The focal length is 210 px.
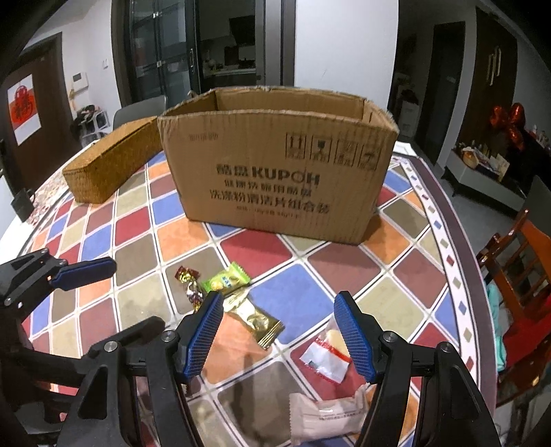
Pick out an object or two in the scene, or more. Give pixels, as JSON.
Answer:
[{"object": "pale wrapped bar", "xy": [326, 418]}]

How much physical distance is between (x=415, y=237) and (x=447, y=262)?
0.205 feet

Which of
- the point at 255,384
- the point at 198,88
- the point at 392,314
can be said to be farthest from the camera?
the point at 198,88

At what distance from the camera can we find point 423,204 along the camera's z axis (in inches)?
12.07

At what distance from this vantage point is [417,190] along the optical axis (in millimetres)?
339

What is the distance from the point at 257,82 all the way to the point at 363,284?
1.625m

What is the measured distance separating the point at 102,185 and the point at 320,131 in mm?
412

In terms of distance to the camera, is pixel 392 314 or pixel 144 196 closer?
pixel 392 314

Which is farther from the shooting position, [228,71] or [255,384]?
[228,71]

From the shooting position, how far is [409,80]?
2.237 m

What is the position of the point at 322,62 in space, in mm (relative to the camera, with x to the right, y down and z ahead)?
(251, -1006, 900)

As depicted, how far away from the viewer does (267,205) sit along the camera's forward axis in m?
0.225

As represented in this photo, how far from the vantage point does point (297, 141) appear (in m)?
0.163

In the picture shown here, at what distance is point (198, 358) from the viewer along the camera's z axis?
0.251 feet

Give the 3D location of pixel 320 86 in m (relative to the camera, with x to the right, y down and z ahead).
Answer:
(0.251, -0.900, 1.016)

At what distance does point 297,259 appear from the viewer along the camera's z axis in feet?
0.772

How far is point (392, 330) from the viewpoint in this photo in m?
0.175

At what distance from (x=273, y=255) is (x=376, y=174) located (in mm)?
138
